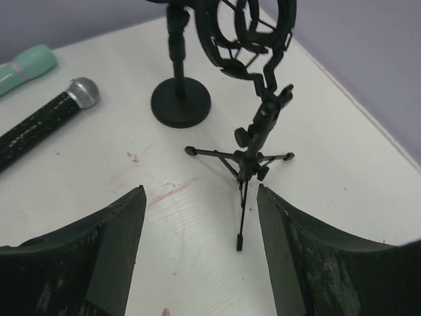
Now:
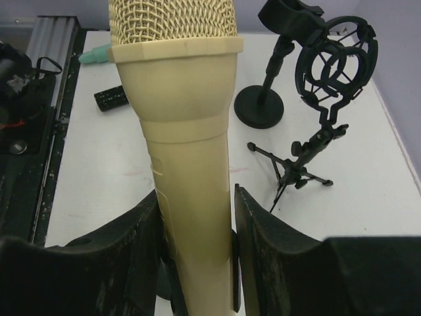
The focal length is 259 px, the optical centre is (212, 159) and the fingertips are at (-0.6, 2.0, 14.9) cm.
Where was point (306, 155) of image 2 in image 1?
[256, 140]
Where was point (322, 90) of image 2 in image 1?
[245, 50]
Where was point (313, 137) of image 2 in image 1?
[256, 116]
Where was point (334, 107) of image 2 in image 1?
[267, 69]
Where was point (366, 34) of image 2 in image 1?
out of view
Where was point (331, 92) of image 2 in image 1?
[257, 48]
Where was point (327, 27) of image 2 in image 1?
out of view
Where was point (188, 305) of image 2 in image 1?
out of view
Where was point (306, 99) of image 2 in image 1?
[229, 70]
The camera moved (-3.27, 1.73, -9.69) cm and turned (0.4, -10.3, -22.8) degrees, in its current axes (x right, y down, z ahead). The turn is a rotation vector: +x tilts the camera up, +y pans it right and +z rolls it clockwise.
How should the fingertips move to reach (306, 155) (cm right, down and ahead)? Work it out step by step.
Match in image 1: (256, 140)
Lens distortion: small
Corrected for the turn = (256, 140) rotated by (-0.4, 10.3, 22.8) degrees = (309, 170)
Disparity in y = 170 - 155 = 15 px
Pixels from centre = 170 - 159 = 11 px
Depth = (focal length * move down - pixels from centre * move ahead) / disparity = (259 * 1.73 - 11 * (-9.69)) / 15 = (448.07 - (-106.59)) / 15 = 554.66 / 15 = 37.0 cm
Right of the camera = (x - centre x) * depth / focal length = (306 - 212) * 37.0 / 259 = 13.4 cm
Down from the camera = (y - centre y) * depth / focal length = (155 - 159) * 37.0 / 259 = -0.6 cm
From the fingertips = (right, down, depth) - fingertips = (13.4, -0.6, 37.0) - (-0.6, 2.0, 14.9) = (14.0, -2.6, 22.1) cm
If I closed now, would that point be between the fingertips? no
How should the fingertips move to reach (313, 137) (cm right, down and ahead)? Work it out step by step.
Match in image 1: (256, 116)
Lens distortion: small
Corrected for the turn = (256, 116) rotated by (-0.4, 10.3, 22.8) degrees = (319, 147)
Disparity in y = 147 - 137 = 10 px
Pixels from centre = 147 - 159 = -12 px
Depth = (focal length * move down - pixels from centre * move ahead) / disparity = (259 * 1.73 - (-12) * (-9.69)) / 10 = (448.07 - 116.28) / 10 = 331.79 / 10 = 33.2 cm
Right of the camera = (x - centre x) * depth / focal length = (313 - 212) * 33.2 / 259 = 12.9 cm
Down from the camera = (y - centre y) * depth / focal length = (137 - 159) * 33.2 / 259 = -2.8 cm
From the fingertips = (right, down, depth) - fingertips = (12.9, -2.8, 33.2) - (-0.6, 2.0, 14.9) = (13.5, -4.8, 18.3) cm
If I closed now, would that point be between the fingertips? no
